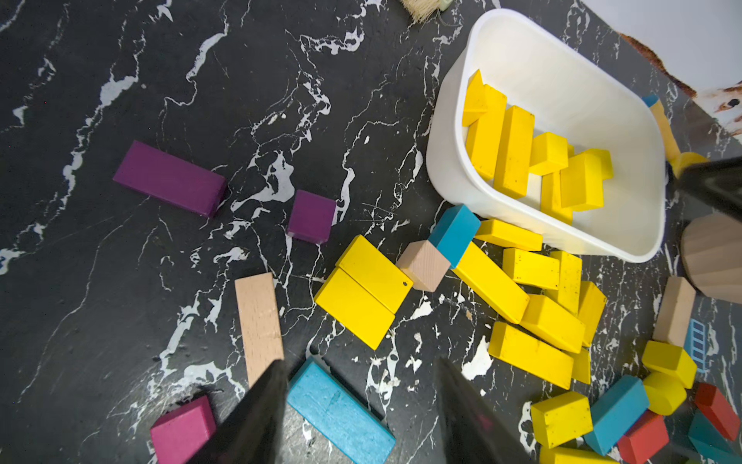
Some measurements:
Q1. Drag the wooden bar located at (258, 326) horizontally toward the nearest side edge of the frame. Which of its sides is at the front, right or left?
1: right
2: left
A1. 2

Q2. If the wooden bar located at (258, 326) were dragged vertically to the bottom of the photo, would the bottom-right quarter contain it?
1: yes
2: no
A2. 2

